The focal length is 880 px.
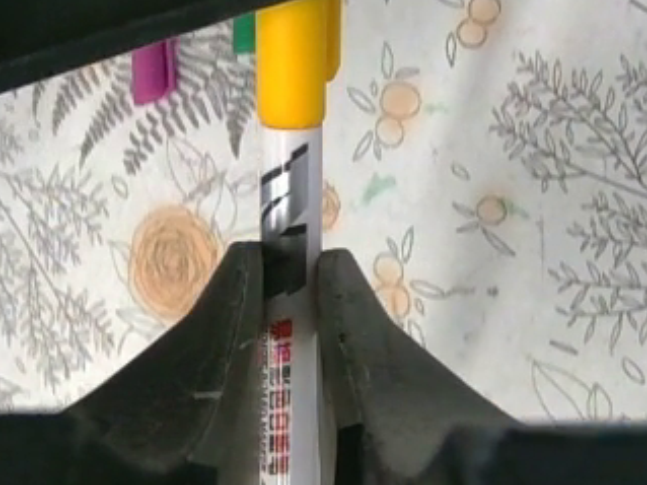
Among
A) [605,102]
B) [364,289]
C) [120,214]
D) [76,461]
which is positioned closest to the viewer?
[76,461]

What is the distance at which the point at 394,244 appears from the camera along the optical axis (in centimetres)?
26.8

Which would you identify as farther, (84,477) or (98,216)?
(98,216)

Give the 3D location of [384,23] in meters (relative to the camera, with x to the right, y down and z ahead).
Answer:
(0.018, -0.067, 0.264)

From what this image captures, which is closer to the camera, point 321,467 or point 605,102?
point 321,467

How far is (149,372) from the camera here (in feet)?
0.300

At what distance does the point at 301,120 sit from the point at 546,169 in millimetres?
133

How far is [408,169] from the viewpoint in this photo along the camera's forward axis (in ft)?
0.867

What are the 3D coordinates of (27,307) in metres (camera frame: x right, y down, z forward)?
(-0.114, 0.024, 0.335)

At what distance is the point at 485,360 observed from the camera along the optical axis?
0.848 feet

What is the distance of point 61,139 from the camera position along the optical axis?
0.323 metres

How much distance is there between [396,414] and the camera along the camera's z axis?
80 mm

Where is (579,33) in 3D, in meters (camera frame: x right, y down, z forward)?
(0.070, -0.058, 0.240)

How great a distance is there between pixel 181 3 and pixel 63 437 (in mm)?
86

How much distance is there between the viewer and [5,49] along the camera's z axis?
0.108m

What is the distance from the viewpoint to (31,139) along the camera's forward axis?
33.0 cm

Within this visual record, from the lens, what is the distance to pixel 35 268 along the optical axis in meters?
0.333

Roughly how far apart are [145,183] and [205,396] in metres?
0.231

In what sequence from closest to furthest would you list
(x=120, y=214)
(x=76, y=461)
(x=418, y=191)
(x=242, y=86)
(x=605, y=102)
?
(x=76, y=461) → (x=605, y=102) → (x=418, y=191) → (x=242, y=86) → (x=120, y=214)

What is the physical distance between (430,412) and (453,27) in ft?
0.634

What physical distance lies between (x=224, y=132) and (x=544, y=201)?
0.354ft

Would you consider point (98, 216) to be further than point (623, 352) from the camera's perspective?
Yes

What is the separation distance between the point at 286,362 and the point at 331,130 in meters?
0.140
